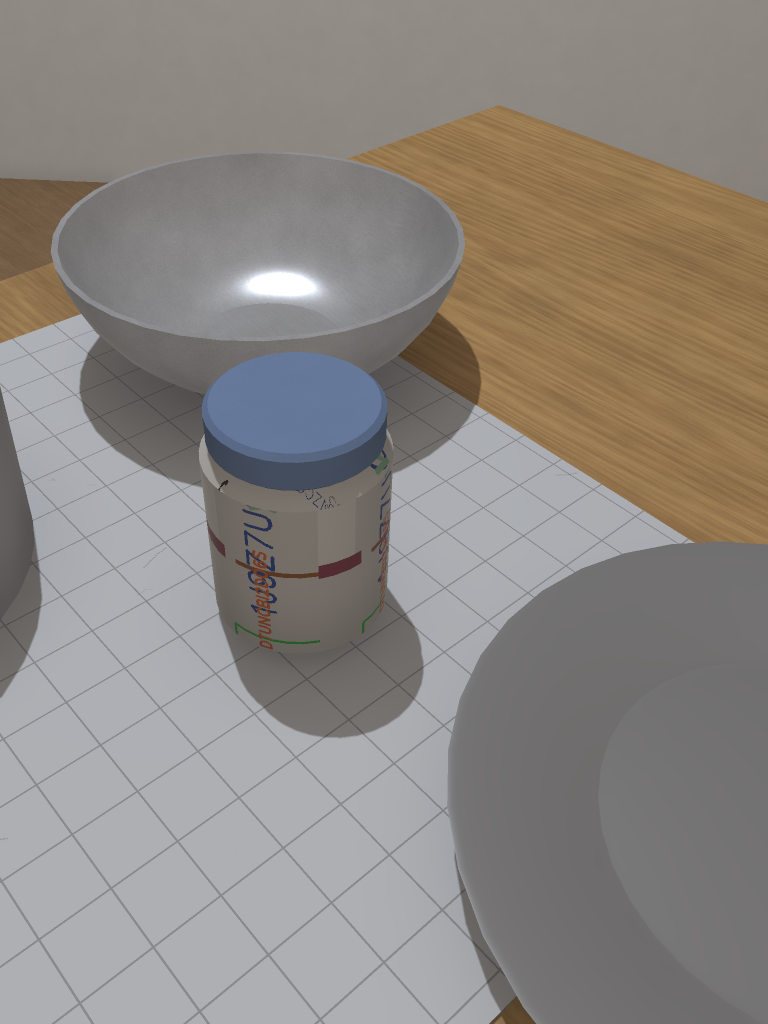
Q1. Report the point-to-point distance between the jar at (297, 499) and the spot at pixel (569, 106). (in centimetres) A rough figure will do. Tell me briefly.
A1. 247cm

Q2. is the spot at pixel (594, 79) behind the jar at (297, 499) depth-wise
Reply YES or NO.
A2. YES

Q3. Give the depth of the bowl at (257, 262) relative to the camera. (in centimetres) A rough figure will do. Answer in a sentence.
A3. That's 55cm.

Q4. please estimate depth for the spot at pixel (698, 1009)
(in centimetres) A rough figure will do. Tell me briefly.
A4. About 27cm.

